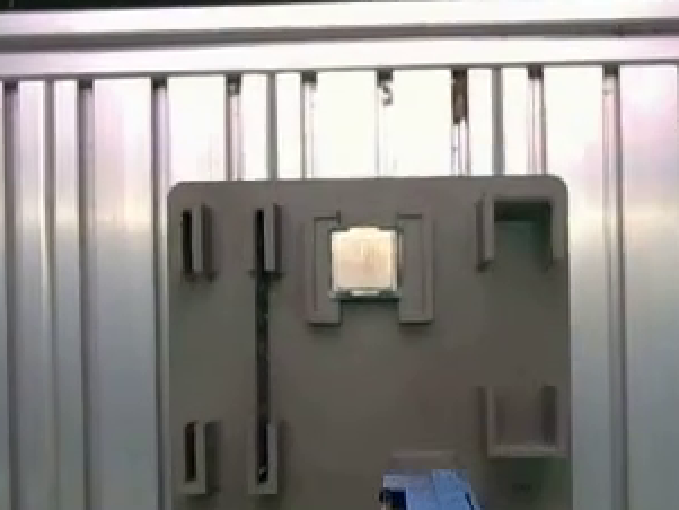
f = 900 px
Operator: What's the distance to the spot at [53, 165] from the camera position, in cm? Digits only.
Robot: 49.5
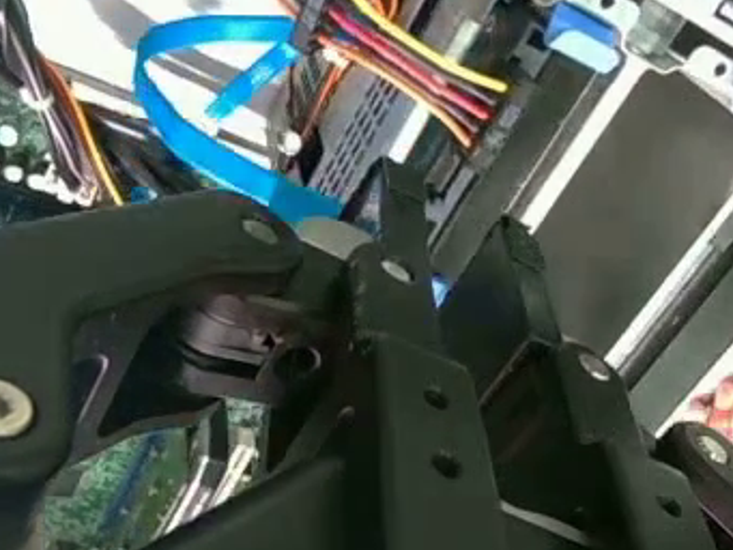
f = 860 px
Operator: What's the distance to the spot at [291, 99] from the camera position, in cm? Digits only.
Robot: 29.9
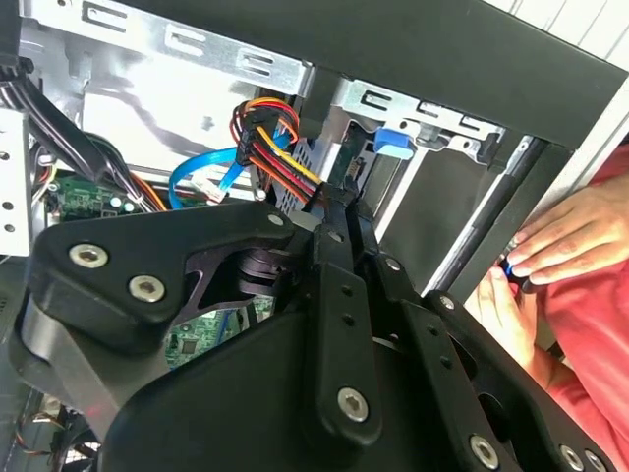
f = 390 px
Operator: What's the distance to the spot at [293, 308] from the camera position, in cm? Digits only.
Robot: 9.6
